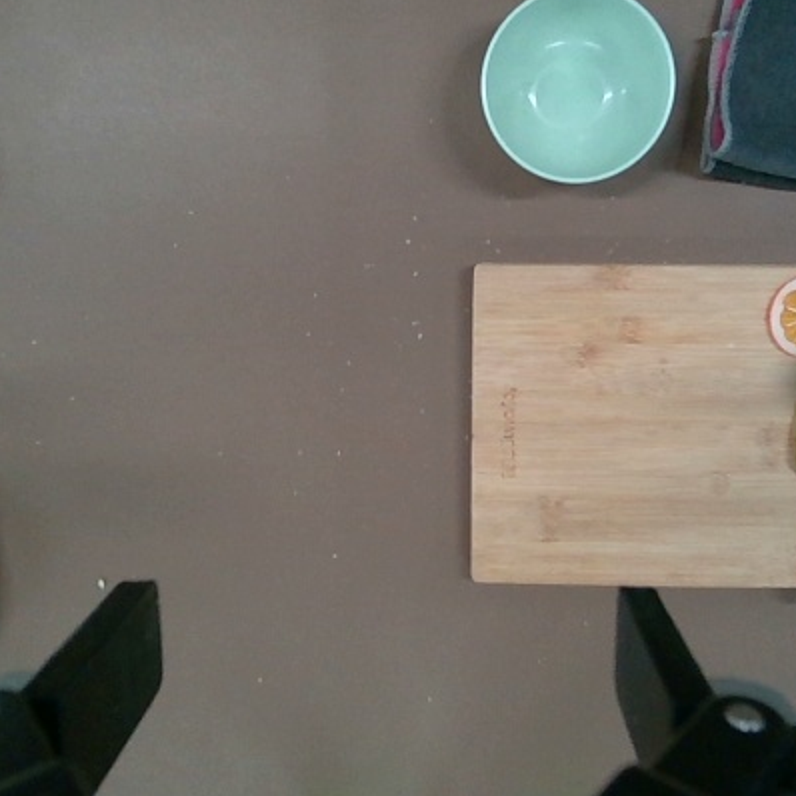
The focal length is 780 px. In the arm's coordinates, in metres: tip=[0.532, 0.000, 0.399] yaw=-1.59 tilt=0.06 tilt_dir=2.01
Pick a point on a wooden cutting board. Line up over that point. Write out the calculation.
Wooden cutting board: pixel (635, 389)
Where the gripper would land: (455, 327)
Error right in the image ≈ 0.127 m
Error up in the image ≈ -0.043 m
Image right, in the arm's axes = (cos(yaw), sin(yaw)) = (cos(-1.59), sin(-1.59)) = (-0.019, -1.000)
Image up, in the arm's axes = (-sin(yaw), cos(yaw)) = (1.000, -0.019)
Move = error right × image right + error up × image up = 0.127 × (-0.019, -1.000) + (-0.043) × (1.000, -0.019) = (-0.045, -0.126) m
New position = tip + move = (0.532, 0.000) + (-0.045, -0.126) = (0.487, -0.126) m
Length of the move = √((-0.045)² + (-0.126)²) = 0.134 m
Lined up already (within 0.02 m)? 0.134 ≥ 0.02, so no
